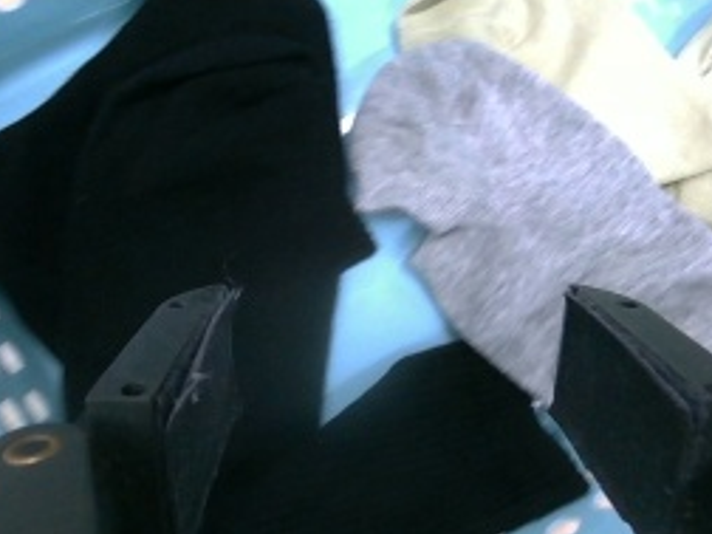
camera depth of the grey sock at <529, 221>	19 centimetres
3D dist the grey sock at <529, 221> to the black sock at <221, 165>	10 centimetres
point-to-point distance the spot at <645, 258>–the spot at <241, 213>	13 centimetres
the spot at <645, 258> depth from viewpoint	20 centimetres
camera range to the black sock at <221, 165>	18 centimetres
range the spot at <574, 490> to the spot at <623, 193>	9 centimetres
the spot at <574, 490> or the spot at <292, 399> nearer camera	the spot at <574, 490>
